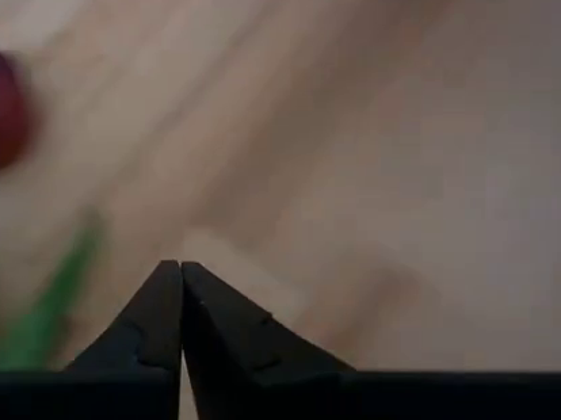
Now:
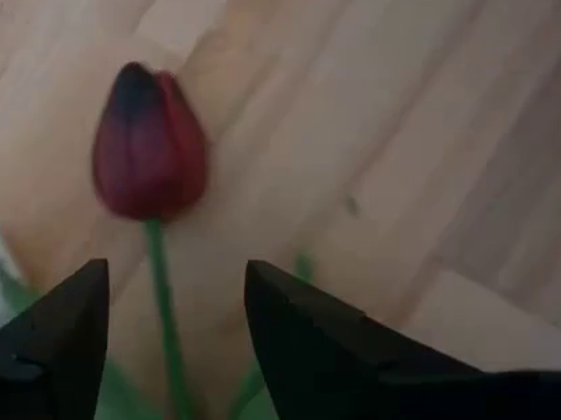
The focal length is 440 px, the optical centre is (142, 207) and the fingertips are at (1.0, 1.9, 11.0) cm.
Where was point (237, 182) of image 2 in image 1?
[62, 145]
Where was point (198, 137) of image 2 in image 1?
[22, 101]
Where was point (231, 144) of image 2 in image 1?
[63, 116]
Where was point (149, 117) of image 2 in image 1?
out of view
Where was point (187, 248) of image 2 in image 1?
[10, 195]
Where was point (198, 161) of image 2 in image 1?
[15, 124]
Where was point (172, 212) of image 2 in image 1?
[0, 165]
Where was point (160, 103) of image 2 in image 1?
out of view
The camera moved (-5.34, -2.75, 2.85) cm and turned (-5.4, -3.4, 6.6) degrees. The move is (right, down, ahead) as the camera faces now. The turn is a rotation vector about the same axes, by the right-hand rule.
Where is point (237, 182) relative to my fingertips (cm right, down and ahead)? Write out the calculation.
In image 1: (62, 145)
Lens distortion: small
Without the rotation = (62, 145) rotated by (5.4, 3.4, -6.6) degrees = (79, 111)
Disparity in x = 79 − 237 = -158 px
Pixels from centre = 79 − 142 = -63 px
Depth = (focal length × move right − pixels from centre × move ahead) / disparity = (440 × (-5.34) − (-63) × 2.85) / (-158) = (-2349.6 − (-179.55)) / (-158) = -2170.05 / (-158) = 13.7 cm
Right of the camera = (x − centre x) × depth / focal length = (237 − 142) × 13.7 / 440 = 3.0 cm
Down from the camera = (y − centre y) × depth / focal length = (182 − 207) × 13.7 / 440 = -0.8 cm
From the fingertips = (right, down, depth) − fingertips = (3.0, -0.8, 13.7) − (1.0, 1.9, 11.0) = (2.0, -2.7, 2.7) cm
Would closing now pinch that exact spot? no
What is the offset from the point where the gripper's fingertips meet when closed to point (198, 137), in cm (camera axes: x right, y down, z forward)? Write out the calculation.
In image 1: (22, 101)
Lens distortion: small
Without the rotation = (22, 101) rotated by (5.4, 3.4, -6.6) degrees = (33, 71)
Disparity in x = 33 − 198 = -165 px
Pixels from centre = 33 − 142 = -109 px
Depth = (focal length × move right − pixels from centre × move ahead) / disparity = (440 × (-5.34) − (-109) × 2.85) / (-165) = (-2349.6 − (-310.65)) / (-165) = -2038.95 / (-165) = 12.4 cm
Right of the camera = (x − centre x) × depth / focal length = (198 − 142) × 12.4 / 440 = 1.6 cm
Down from the camera = (y − centre y) × depth / focal length = (137 − 207) × 12.4 / 440 = -2.0 cm
From the fingertips = (right, down, depth) − fingertips = (1.6, -2.0, 12.4) − (1.0, 1.9, 11.0) = (0.6, -3.9, 1.4) cm
Would closing now pinch that exact spot? no
